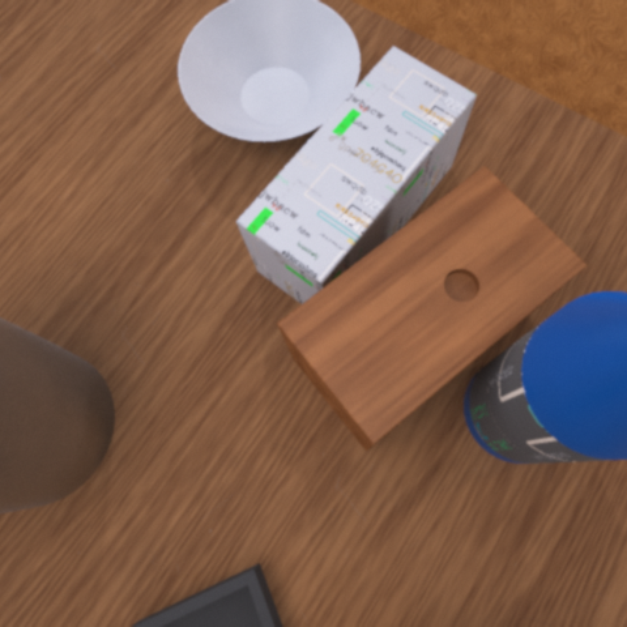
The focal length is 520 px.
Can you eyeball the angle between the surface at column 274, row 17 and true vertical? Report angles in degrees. 48
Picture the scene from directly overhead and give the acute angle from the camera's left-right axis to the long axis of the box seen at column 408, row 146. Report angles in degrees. 52
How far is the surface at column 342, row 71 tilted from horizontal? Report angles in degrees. 42
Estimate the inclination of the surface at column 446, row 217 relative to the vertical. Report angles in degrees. 90
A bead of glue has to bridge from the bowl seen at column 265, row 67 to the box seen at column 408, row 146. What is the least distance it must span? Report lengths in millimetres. 15
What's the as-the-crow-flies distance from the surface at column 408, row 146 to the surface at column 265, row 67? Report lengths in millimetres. 154
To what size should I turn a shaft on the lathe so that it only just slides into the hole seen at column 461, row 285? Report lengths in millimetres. 16
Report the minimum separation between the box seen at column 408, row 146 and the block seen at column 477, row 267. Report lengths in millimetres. 5
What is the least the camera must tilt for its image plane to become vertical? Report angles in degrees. 73
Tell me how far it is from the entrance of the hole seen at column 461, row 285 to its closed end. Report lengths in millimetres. 5
